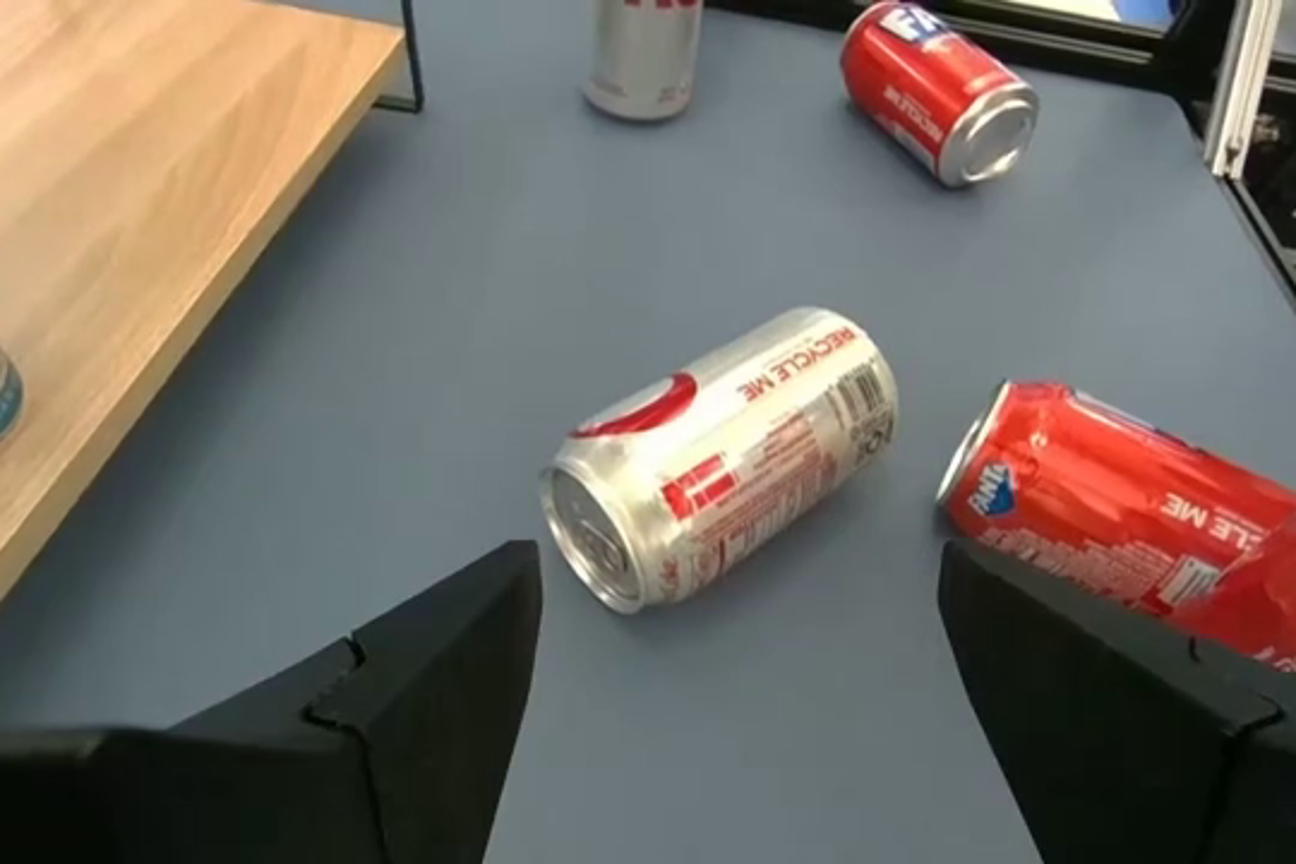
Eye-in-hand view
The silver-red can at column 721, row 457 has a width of 6.0cm.
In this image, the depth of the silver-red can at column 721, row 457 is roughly 23.3cm.
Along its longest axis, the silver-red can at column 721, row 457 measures 12.7cm.
